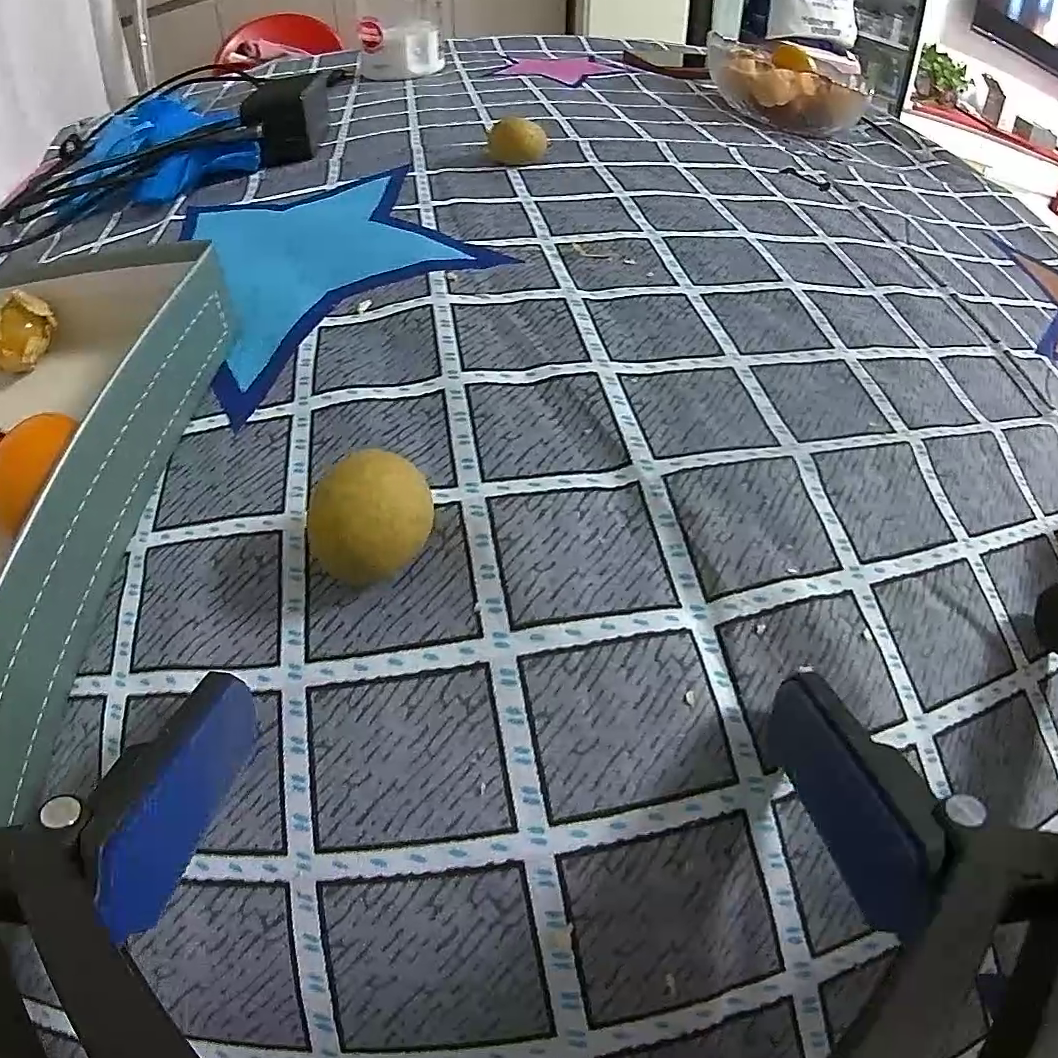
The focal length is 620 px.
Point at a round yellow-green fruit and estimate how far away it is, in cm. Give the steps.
Pixel: (367, 524)
Edges: (320, 564), (416, 469)
Apparent size = sqrt((416 - 320)^2 + (564 - 469)^2) = 135 px
Physical size: about 2.7 cm
Depth = focal length * physical size / apparent size = 620 * 2.7 / 135 = 12.4 cm
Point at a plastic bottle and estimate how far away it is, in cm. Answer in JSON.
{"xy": [389, 5], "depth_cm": 34.0}
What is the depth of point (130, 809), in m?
0.061
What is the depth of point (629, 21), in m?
1.123
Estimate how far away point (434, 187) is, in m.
0.248
